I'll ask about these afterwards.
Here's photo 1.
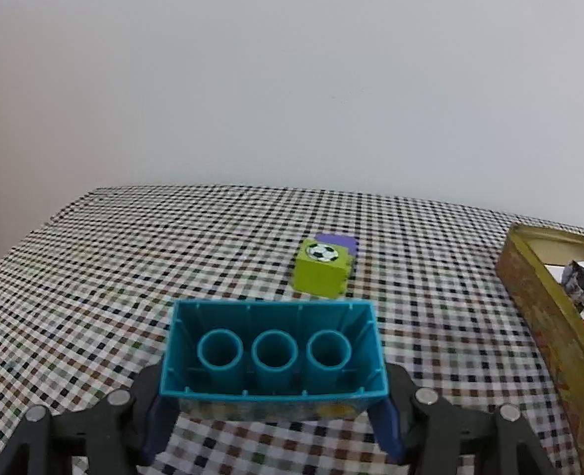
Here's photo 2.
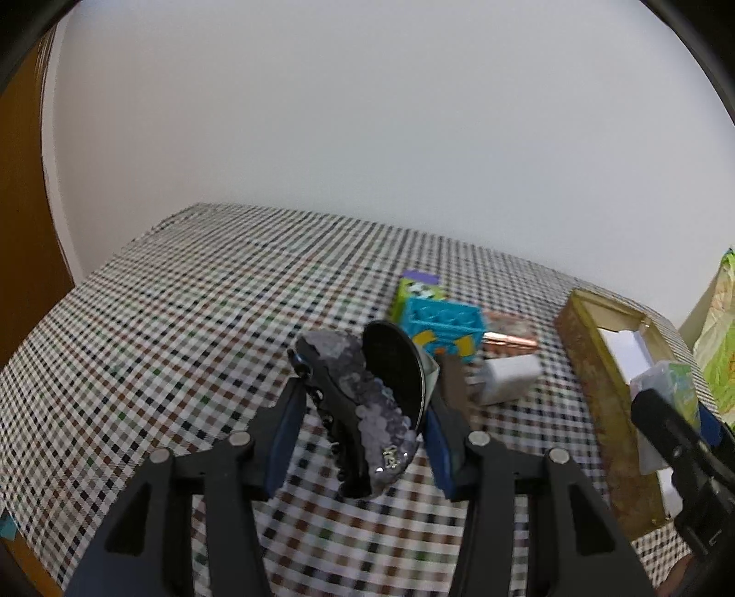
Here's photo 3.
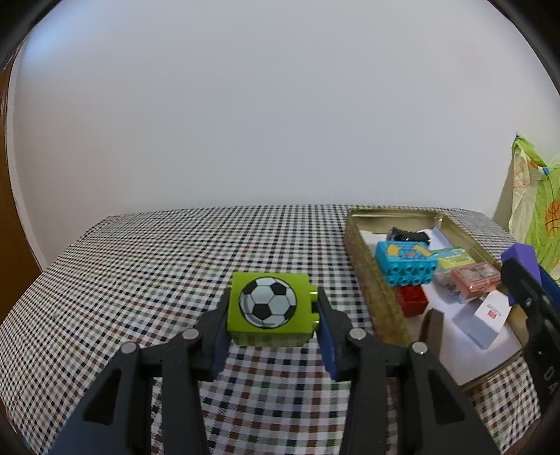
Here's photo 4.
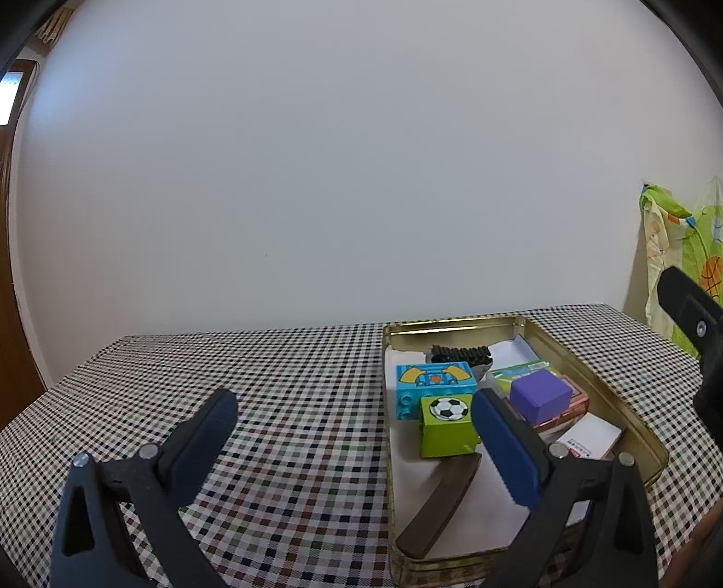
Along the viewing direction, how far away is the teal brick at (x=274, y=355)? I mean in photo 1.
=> The teal brick at (x=274, y=355) sits about 9 centimetres away.
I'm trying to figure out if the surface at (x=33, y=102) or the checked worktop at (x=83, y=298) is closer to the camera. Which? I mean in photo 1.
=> It's the checked worktop at (x=83, y=298).
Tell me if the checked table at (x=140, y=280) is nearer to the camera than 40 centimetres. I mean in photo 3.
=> Yes.
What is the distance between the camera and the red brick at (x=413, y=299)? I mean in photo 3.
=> It's about 17 centimetres away.
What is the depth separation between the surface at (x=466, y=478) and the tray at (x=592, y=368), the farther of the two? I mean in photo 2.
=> 13 centimetres farther.
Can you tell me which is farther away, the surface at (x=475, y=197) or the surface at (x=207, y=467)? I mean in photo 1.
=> The surface at (x=475, y=197) is the farther one.
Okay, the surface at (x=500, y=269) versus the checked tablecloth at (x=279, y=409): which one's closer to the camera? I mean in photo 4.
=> The checked tablecloth at (x=279, y=409).
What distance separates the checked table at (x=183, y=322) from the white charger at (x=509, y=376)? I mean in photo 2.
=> Roughly 27 centimetres.
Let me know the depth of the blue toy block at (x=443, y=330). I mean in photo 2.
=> Its depth is about 20 centimetres.
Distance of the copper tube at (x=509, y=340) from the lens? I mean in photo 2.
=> The copper tube at (x=509, y=340) sits about 23 centimetres away.
